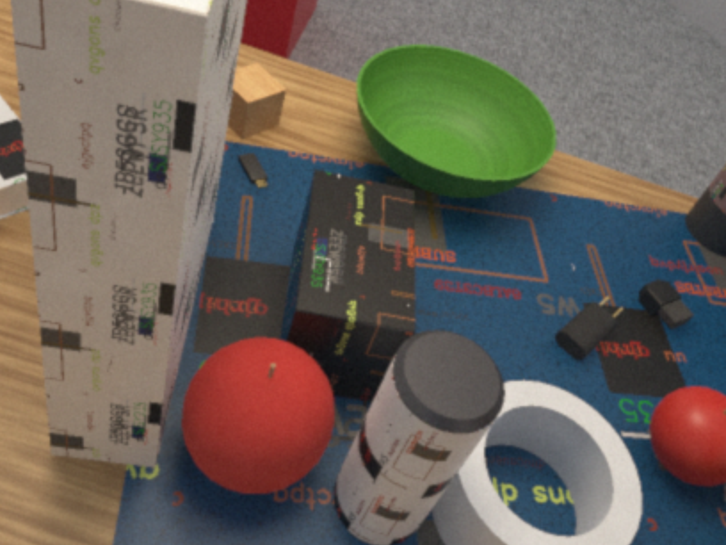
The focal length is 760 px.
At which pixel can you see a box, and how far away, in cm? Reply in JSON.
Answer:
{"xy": [134, 100], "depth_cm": 23.9}

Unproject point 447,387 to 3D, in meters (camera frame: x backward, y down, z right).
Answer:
(-0.340, 0.050, 0.037)

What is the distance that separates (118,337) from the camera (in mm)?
335

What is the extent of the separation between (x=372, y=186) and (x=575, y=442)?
0.660 feet

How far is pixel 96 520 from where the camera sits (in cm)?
40.3

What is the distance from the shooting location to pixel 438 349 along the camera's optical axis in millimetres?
352

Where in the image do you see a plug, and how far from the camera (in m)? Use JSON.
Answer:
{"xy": [664, 303], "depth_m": 0.583}

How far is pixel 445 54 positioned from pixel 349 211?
260mm

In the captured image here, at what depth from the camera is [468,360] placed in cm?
35.2

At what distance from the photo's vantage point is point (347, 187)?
1.604 ft

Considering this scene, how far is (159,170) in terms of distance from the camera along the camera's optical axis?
10.26 inches

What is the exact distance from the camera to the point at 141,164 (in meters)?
0.259

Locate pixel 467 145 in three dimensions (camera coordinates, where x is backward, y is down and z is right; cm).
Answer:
(-67.1, -11.3, 9.3)

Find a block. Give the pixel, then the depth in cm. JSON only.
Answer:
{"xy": [255, 102], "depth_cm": 58.9}

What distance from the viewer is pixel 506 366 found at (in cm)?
52.9
